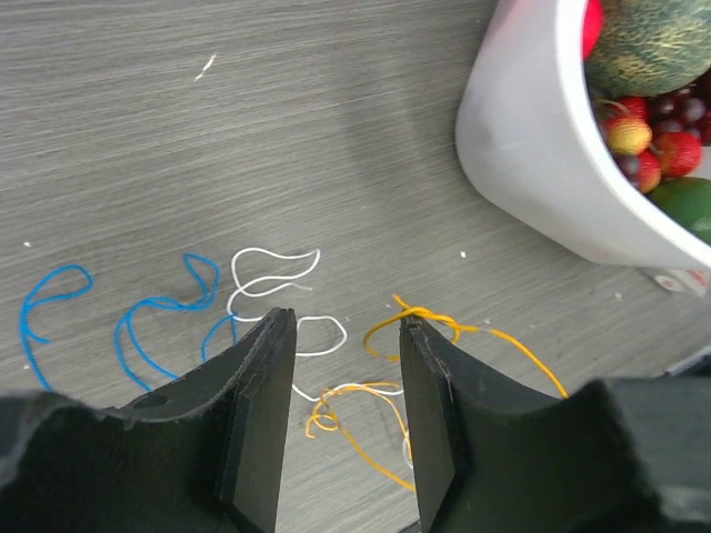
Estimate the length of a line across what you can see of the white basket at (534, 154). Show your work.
Real size: about 22.2 cm
Opposite edges: (492, 20), (614, 263)
Size in the image = sqrt((614 - 492)^2 + (263 - 20)^2) = 272 px
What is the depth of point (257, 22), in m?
0.308
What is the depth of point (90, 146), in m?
0.270
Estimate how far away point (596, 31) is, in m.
0.327
